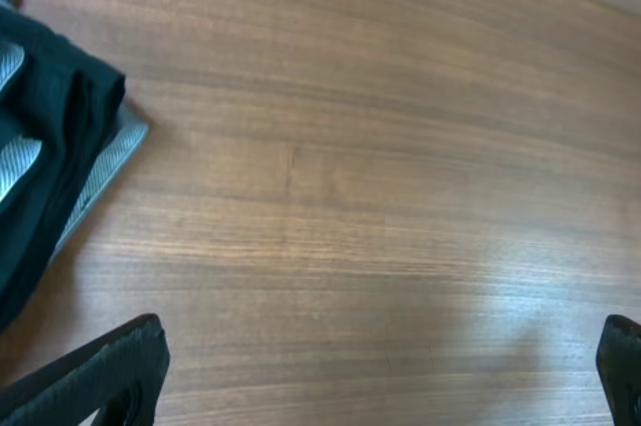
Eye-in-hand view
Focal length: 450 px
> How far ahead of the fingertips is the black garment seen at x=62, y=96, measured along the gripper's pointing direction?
~164 millimeters
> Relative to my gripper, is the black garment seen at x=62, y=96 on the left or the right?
Left
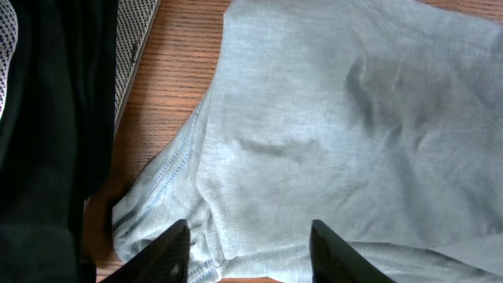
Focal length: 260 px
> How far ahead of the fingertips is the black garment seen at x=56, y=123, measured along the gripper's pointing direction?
~30 millimeters
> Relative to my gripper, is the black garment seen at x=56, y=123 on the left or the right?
Left
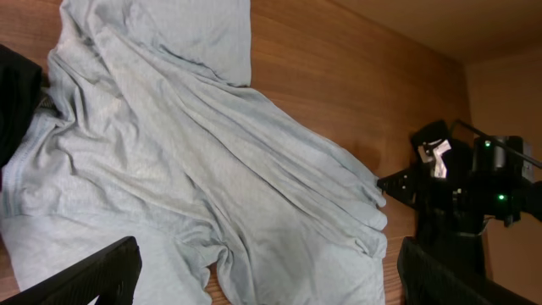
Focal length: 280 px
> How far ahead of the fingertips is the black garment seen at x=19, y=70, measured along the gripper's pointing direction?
~164 millimeters
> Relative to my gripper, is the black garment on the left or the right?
Left
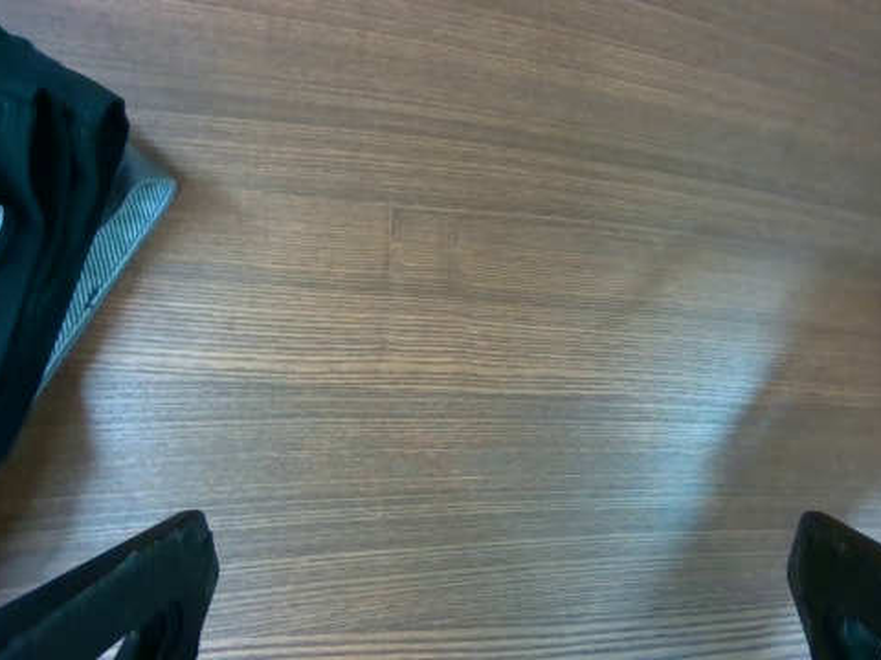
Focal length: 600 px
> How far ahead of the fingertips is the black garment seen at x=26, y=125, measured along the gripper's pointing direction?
~147 millimeters
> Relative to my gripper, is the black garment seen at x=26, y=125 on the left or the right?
Left
